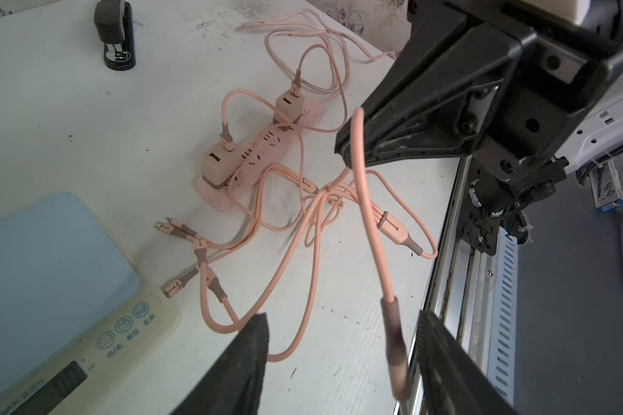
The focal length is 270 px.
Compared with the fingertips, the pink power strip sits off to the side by 100mm to the left.
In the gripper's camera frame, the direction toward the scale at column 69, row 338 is down.
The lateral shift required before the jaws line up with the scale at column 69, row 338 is 223mm to the left.
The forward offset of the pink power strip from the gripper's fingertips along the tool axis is 292mm.
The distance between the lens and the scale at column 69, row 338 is 215mm.
